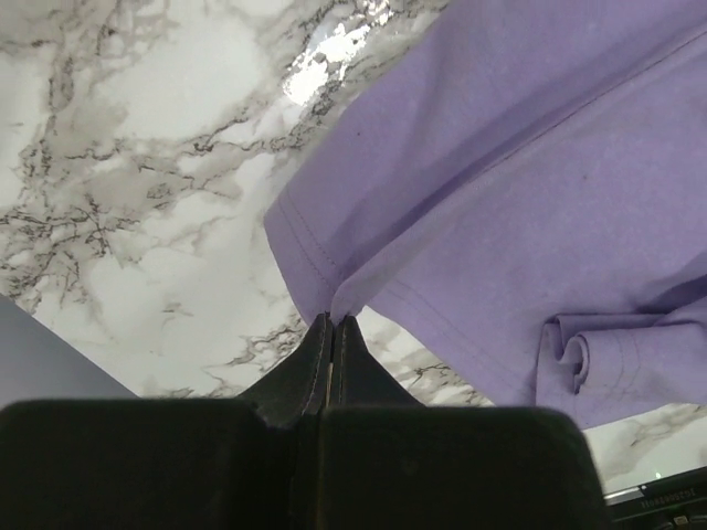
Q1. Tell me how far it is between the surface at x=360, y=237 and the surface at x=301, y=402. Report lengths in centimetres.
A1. 10.4 cm

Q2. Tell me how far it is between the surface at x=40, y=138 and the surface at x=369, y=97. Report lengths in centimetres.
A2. 16.3 cm

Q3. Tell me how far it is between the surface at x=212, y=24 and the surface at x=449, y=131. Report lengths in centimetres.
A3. 10.4 cm

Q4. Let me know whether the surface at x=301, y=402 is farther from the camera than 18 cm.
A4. no

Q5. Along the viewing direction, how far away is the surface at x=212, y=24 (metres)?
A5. 0.172 m

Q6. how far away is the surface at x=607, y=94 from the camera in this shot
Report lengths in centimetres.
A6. 16.2 cm

